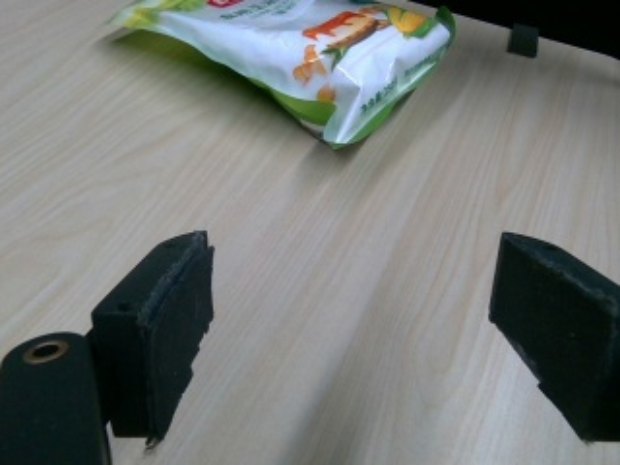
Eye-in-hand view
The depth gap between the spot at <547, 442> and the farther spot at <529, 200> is 72 mm.
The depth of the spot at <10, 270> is 182 mm.
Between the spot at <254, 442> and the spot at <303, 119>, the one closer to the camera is the spot at <254, 442>.
